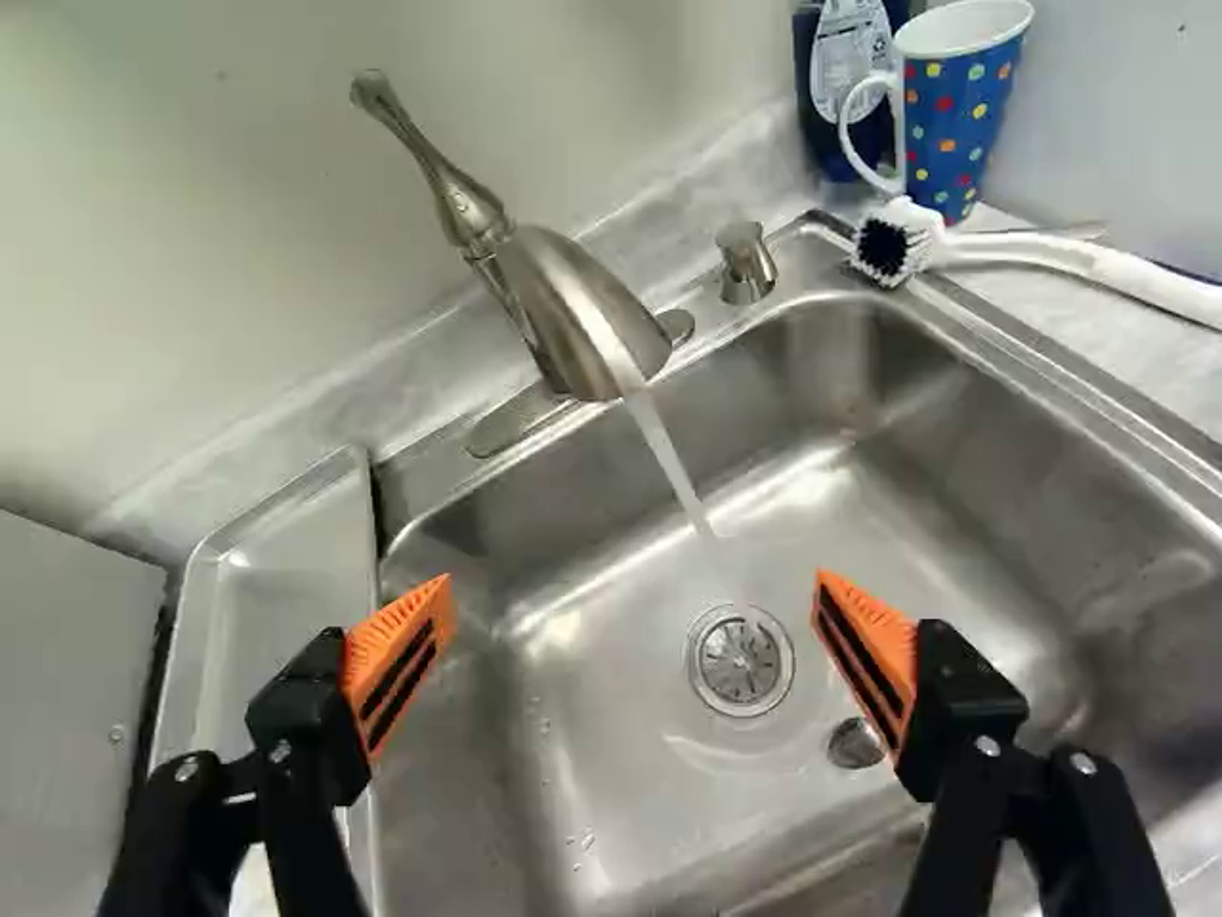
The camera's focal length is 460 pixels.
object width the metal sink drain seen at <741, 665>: 10.8 cm.
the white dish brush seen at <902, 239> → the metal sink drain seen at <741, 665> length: 42.2 cm.
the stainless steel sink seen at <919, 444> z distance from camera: 44.2 cm.
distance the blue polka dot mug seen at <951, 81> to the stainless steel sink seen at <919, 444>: 28.5 cm.
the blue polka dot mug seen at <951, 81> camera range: 31.3 cm.
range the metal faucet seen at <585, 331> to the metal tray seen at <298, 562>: 44.4 cm.
